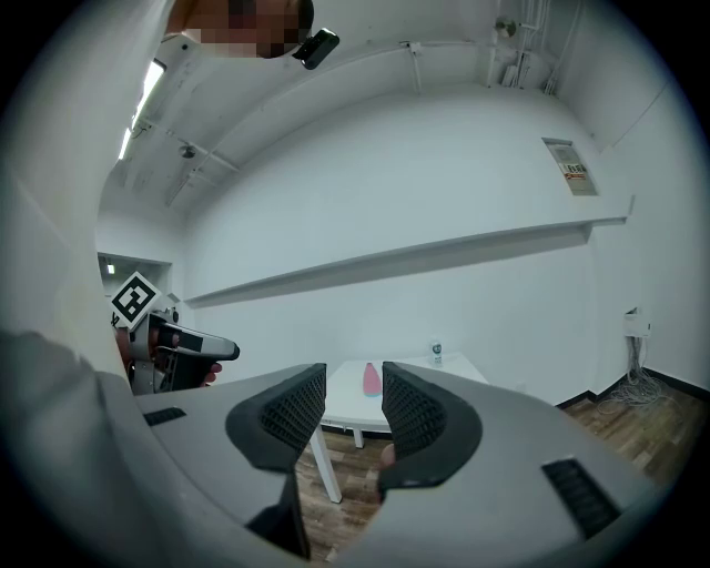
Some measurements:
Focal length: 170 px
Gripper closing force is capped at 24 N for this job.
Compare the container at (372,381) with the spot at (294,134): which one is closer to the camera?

The container at (372,381) is nearer the lens.

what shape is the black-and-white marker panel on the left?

Square, tilted like a diamond

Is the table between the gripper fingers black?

No, the table is white.

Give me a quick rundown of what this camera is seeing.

It's a fisheye view of a plain white room with a wood-look floor, with two dark-padded gripper fingers in the foreground. A white table near the wall holds a couple of small items. A second gripper device with a hand near it is off to the left, and part of a person shows at the top.

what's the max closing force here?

The closing force is capped at 24 N.

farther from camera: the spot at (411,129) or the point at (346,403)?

The spot at (411,129) is farther.

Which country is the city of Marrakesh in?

Marrakesh is in Morocco.

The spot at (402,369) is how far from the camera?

Roughly 3.7 inches from the viewpoint.

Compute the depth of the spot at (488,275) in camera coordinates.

Roughly 37.6 inches.

